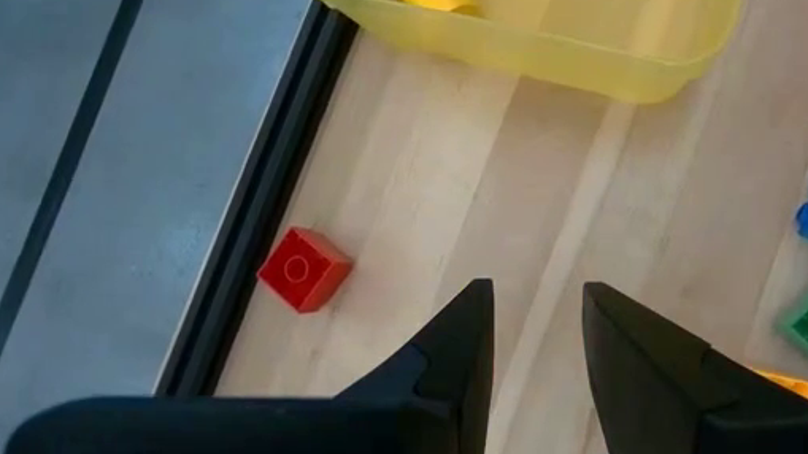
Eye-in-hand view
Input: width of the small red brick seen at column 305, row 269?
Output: 3.7 cm
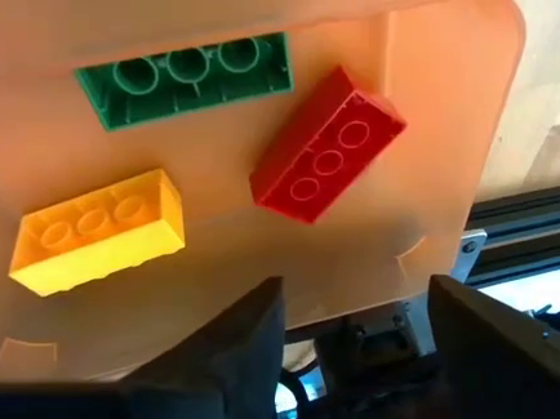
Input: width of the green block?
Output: 1.9 cm
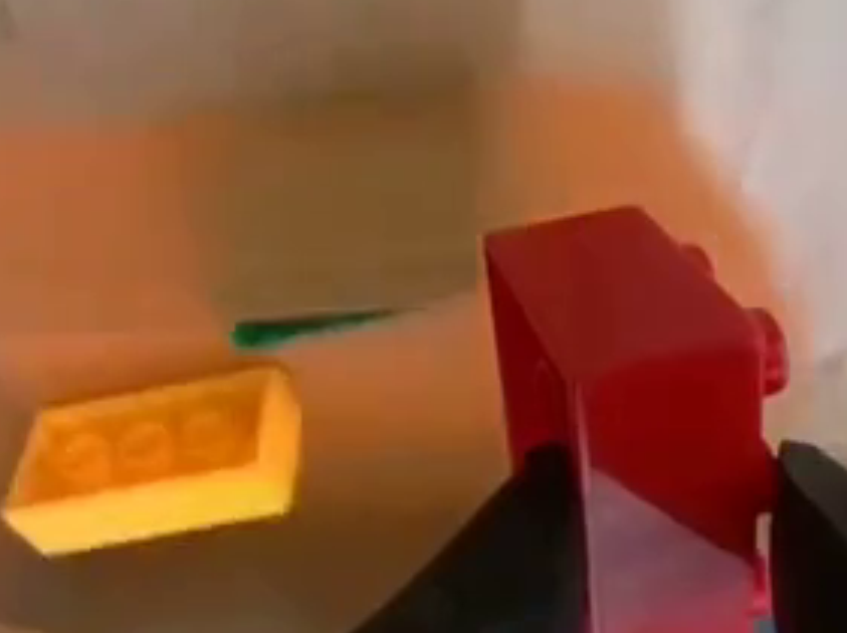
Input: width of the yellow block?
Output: 3.5 cm
